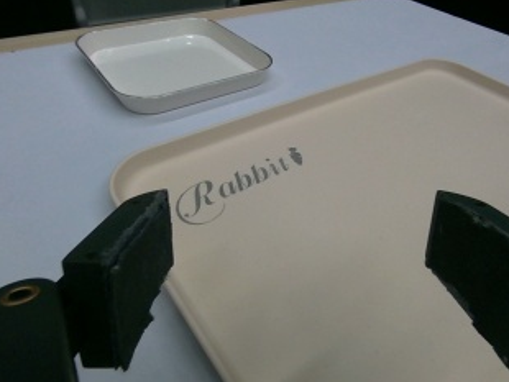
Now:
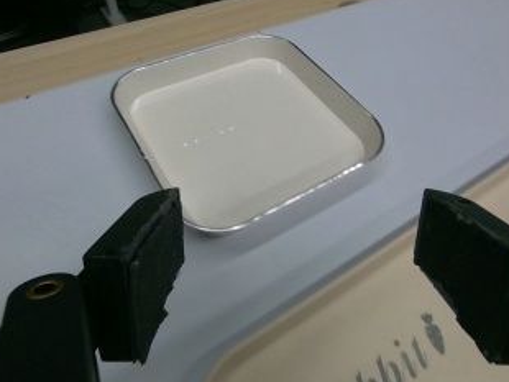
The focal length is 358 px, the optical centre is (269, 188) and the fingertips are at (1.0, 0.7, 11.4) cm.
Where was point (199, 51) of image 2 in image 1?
[143, 25]
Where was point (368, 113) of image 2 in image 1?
[260, 51]
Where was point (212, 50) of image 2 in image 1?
[154, 24]
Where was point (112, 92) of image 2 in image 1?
[77, 40]
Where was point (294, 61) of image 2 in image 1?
[213, 31]
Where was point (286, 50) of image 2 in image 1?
[207, 26]
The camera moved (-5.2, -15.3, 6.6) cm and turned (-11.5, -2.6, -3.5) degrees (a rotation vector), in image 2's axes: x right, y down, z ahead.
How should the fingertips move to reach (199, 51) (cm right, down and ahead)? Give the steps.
Same point in image 1: (143, 25)
Lens distortion: small
Without the rotation = (143, 25) rotated by (11.5, 2.6, 3.5) degrees = (160, -77)
Disparity in y = -77 - 51 = -128 px
Pixels from centre = -77 - 188 = -265 px
Depth = (focal length · move down - pixels from centre · move ahead) / disparity = (358 · (-15.3) - (-265) · 6.6) / (-128) = (-5477.4 - (-1749)) / (-128) = -3728.4 / (-128) = 29.1 cm
Right of the camera ≈ -5.7 cm
Down from the camera ≈ -11.3 cm
From the fingertips = (right, down, depth) - fingertips = (-5.7, -11.3, 29.1) - (1.0, 0.7, 11.4) = (-6.7, -12.0, 17.7) cm
Would the fingertips close on that exact spot? no
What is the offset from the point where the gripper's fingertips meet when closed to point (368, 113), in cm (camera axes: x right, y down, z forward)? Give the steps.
Same point in image 1: (260, 51)
Lens distortion: small
Without the rotation = (260, 51) rotated by (11.5, 2.6, 3.5) degrees = (288, -39)
Disparity in y = -39 - 113 = -152 px
Pixels from centre = -39 - 188 = -227 px
Depth = (focal length · move down - pixels from centre · move ahead) / disparity = (358 · (-15.3) - (-227) · 6.6) / (-152) = (-5477.4 - (-1498.2)) / (-152) = -3979.2 / (-152) = 26.2 cm
Right of the camera = (x - centre x) · depth / focal length = (368 - 269) · 26.2 / 358 = 7.2 cm
Down from the camera = (y - centre y) · depth / focal length = (113 - 188) · 26.2 / 358 = -5.5 cm
From the fingertips = (right, down, depth) - fingertips = (7.2, -5.5, 26.2) - (1.0, 0.7, 11.4) = (6.2, -6.2, 14.8) cm
Would the fingertips close on that exact spot? no
